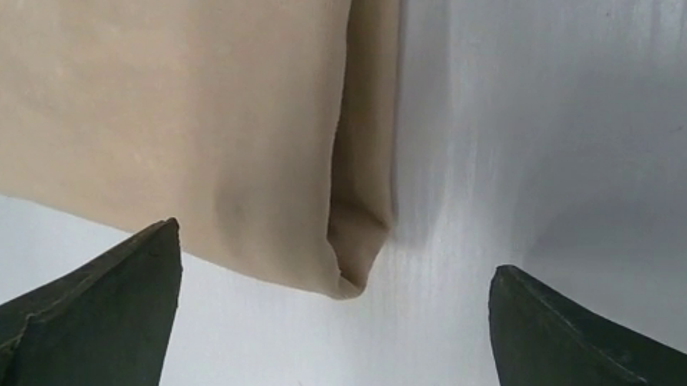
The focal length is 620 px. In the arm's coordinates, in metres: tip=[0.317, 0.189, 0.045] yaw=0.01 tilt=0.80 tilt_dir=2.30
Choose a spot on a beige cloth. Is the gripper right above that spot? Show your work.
Beige cloth: pixel (140, 6)
Going straight down, the gripper lands at: (388, 239)
Error right in the image: about -0.089 m
Error up in the image: about 0.062 m
Image right, in the arm's axes = (cos(yaw), sin(yaw)) = (cos(0.01), sin(0.01)) = (1.000, 0.010)
Image up, in the arm's axes = (-sin(yaw), cos(yaw)) = (-0.010, 1.000)
Move = error right * image right + error up * image up = -0.089 * (1.000, 0.010) + 0.062 * (-0.010, 1.000) = (-0.090, 0.061) m
Target = tip + move = (0.317, 0.189) + (-0.090, 0.061) = (0.227, 0.250) m
Length of the move = sqrt((-0.090)^2 + 0.061^2) = 0.109 m
Lined up (within 0.02 m)? 0.109 >= 0.02, so no
